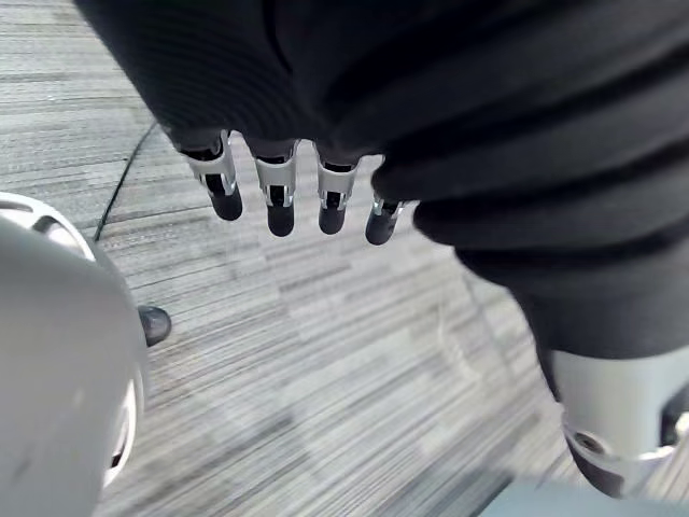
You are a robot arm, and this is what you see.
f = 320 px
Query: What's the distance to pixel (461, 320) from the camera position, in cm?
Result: Its depth is about 83.2 centimeters.
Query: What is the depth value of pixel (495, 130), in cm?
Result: The camera is 6.1 centimeters from pixel (495, 130).
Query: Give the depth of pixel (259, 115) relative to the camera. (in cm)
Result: Depth: 7.3 centimeters.
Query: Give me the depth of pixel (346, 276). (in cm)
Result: 72.5 centimeters, roughly.
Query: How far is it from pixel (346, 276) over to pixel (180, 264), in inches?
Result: 12.9 inches
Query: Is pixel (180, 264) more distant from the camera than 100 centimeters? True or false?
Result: false
